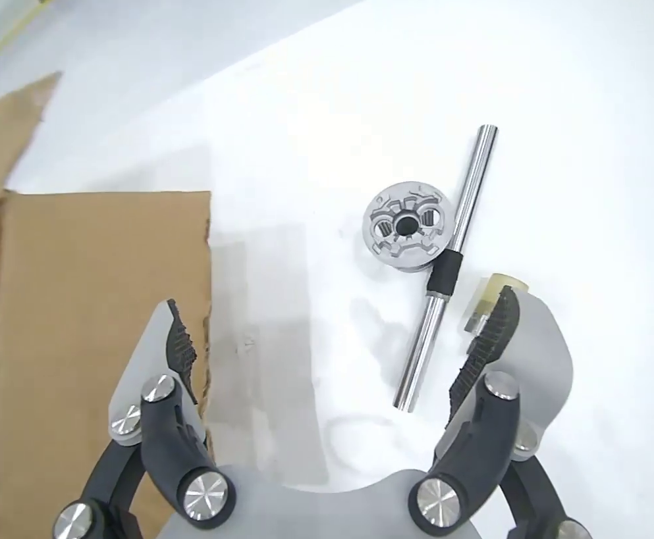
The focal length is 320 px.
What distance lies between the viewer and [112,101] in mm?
1500

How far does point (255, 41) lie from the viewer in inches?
49.61

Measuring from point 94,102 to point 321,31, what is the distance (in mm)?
1190

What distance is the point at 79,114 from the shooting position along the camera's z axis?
157.4cm

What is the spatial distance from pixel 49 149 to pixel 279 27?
1343 millimetres

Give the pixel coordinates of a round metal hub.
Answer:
[409, 226]

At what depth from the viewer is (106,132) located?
146.6 cm

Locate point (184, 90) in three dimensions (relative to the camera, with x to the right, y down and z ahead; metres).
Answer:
(-0.608, -0.747, 1.338)

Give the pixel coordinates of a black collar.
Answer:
[448,268]

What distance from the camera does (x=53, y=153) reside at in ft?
5.205

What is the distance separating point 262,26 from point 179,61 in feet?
1.352

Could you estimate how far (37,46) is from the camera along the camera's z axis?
1926 millimetres

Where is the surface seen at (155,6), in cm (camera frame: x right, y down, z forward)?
(-86.1, -130.3, 154.8)

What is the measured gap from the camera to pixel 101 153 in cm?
144.3

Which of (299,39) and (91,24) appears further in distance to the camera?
(91,24)

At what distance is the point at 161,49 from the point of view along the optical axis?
145.4cm

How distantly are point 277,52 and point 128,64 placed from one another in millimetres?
842
